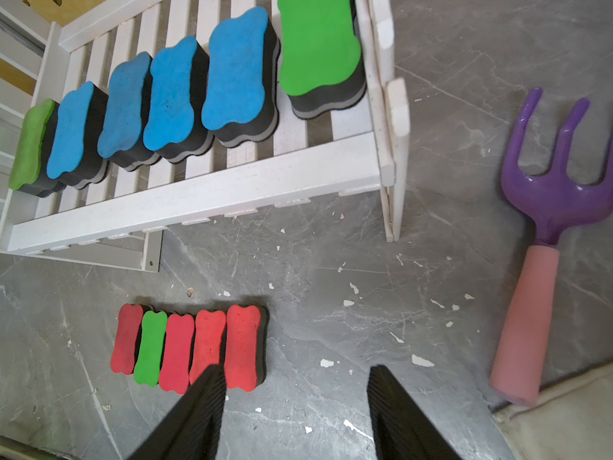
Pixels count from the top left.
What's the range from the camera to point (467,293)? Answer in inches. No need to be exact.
9 inches.

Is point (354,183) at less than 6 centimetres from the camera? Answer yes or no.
No.

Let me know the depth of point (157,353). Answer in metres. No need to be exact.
0.27 metres.

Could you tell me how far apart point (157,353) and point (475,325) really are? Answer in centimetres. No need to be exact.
30 centimetres.

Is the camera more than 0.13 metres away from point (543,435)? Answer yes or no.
Yes.

